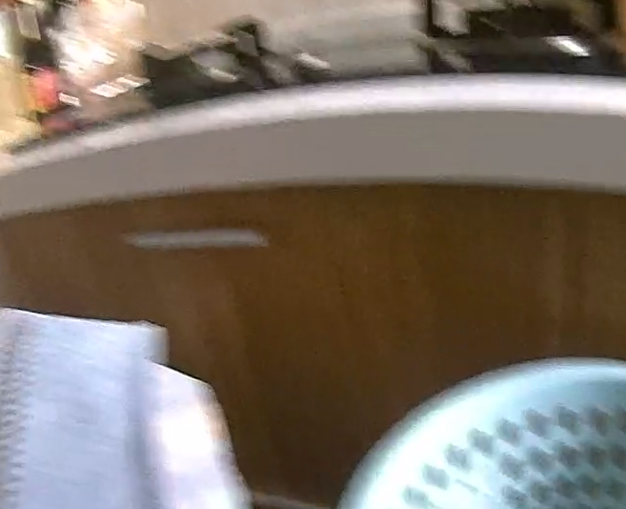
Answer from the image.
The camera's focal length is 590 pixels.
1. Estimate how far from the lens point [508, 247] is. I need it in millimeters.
379 millimeters
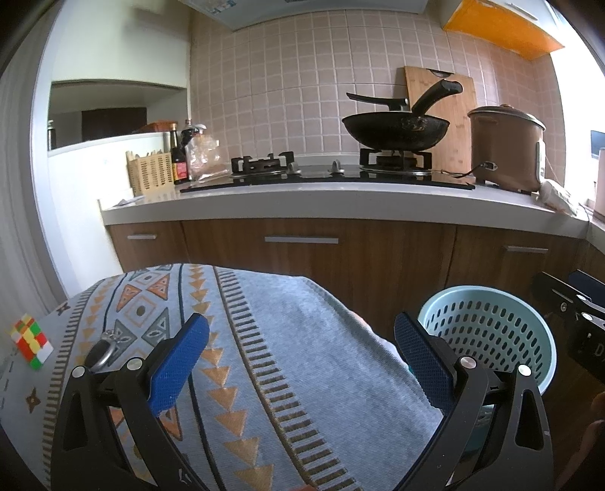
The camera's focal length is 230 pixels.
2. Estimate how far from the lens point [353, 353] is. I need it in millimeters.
212 millimeters
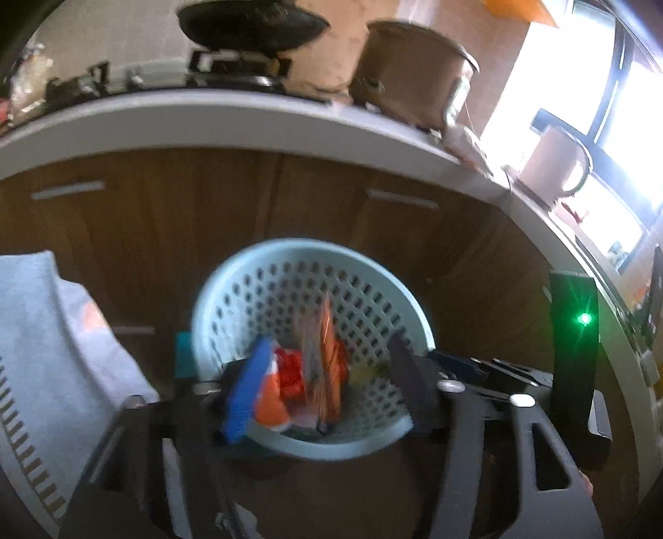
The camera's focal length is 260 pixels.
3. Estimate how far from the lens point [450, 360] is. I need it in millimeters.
197 millimeters
